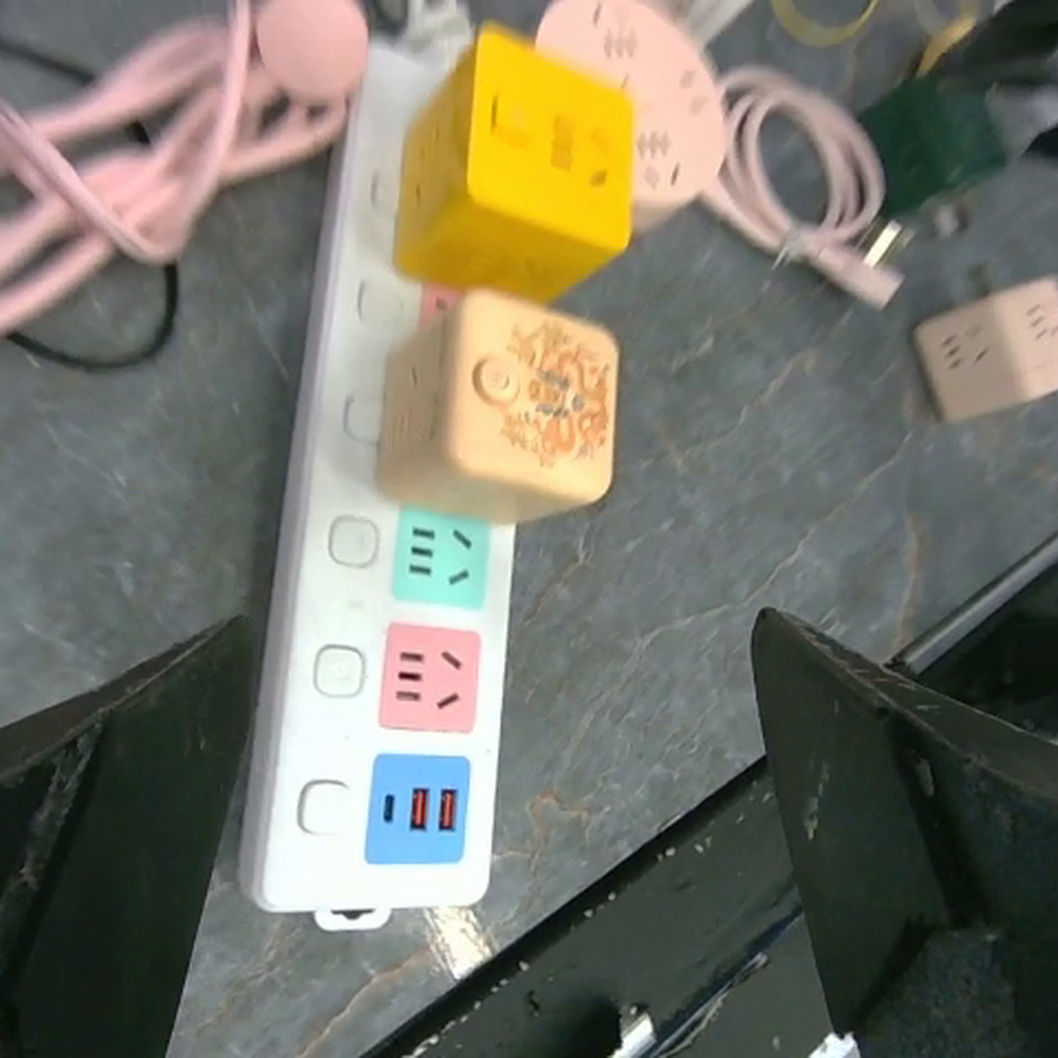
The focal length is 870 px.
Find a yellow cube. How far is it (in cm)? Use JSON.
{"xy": [516, 155], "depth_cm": 26.0}
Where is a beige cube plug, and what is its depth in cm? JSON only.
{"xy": [503, 391], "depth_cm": 24.4}
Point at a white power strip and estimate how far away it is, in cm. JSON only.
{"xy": [371, 803], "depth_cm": 27.1}
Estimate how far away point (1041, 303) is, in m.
0.440
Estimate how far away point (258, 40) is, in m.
0.280
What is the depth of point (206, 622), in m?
0.285
